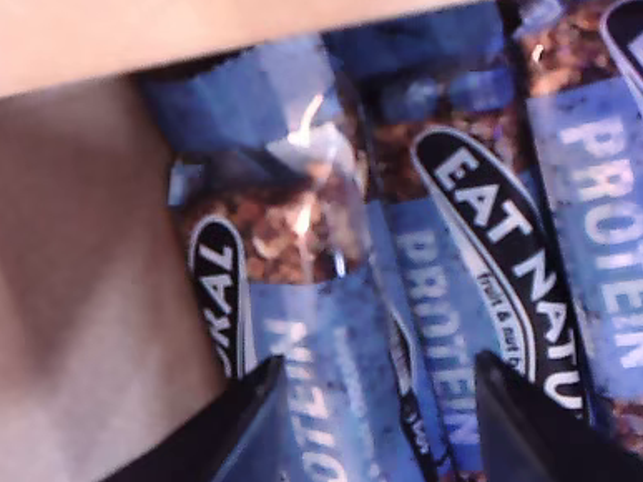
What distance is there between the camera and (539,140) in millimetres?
143

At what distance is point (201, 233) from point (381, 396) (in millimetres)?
47

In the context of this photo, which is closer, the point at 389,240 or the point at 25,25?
the point at 25,25

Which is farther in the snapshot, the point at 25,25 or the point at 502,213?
the point at 502,213

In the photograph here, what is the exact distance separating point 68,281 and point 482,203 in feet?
0.262

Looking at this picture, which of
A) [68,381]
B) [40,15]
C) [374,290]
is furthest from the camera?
[374,290]

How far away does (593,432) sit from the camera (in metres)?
0.098

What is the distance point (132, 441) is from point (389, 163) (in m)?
0.073

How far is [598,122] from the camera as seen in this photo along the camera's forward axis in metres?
0.137

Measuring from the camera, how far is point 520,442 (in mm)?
101

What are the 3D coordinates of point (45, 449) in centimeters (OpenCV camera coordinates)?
(-4.2, 3.2, 11.9)

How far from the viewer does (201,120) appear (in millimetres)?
138

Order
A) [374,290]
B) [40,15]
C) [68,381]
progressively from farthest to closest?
1. [374,290]
2. [68,381]
3. [40,15]

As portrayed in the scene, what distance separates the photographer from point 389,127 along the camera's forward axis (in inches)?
6.11

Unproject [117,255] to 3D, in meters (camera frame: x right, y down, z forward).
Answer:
(-0.036, 0.002, 0.135)

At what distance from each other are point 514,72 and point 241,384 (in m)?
0.077

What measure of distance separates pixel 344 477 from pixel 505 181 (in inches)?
2.60

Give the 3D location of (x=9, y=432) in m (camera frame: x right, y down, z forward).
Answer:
(-0.046, 0.028, 0.115)

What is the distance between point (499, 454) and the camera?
113 mm

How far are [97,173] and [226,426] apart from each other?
2.11 inches

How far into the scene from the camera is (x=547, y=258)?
152 mm

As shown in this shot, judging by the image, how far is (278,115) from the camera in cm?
13.1

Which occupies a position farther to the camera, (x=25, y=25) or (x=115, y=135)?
(x=115, y=135)
